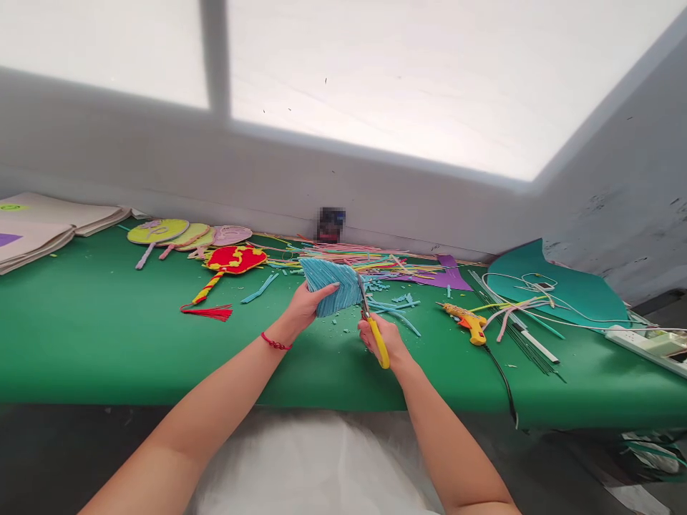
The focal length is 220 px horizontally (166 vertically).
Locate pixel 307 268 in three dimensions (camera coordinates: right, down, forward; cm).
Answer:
(-6.4, 2.5, 39.3)

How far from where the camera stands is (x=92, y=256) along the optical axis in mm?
517

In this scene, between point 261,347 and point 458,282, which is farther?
point 458,282

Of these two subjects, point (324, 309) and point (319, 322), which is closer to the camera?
point (324, 309)

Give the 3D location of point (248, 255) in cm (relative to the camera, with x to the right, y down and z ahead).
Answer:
(-25.8, -0.8, 60.5)

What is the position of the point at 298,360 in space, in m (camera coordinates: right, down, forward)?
(-0.079, 0.239, 0.388)

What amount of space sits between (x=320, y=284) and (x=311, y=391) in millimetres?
241

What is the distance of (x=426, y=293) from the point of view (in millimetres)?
632

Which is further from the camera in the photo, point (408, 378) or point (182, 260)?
point (182, 260)

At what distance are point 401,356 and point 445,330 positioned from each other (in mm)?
223

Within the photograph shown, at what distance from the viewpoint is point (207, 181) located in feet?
2.046

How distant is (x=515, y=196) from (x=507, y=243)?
0.841 ft

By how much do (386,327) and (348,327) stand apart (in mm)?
116

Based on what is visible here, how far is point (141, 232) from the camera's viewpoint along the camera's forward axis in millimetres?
617

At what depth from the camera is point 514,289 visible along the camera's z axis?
76.6 cm

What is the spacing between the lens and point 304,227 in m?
0.771

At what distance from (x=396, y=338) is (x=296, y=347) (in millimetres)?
180

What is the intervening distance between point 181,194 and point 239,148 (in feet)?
0.809

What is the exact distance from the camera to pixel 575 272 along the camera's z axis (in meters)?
0.940

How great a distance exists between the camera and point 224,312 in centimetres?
43.9

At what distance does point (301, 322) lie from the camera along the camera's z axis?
361mm

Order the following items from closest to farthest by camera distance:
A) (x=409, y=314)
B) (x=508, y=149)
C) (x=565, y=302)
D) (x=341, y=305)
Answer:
(x=341, y=305) < (x=409, y=314) < (x=508, y=149) < (x=565, y=302)

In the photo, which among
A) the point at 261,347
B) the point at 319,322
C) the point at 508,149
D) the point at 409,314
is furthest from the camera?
the point at 508,149
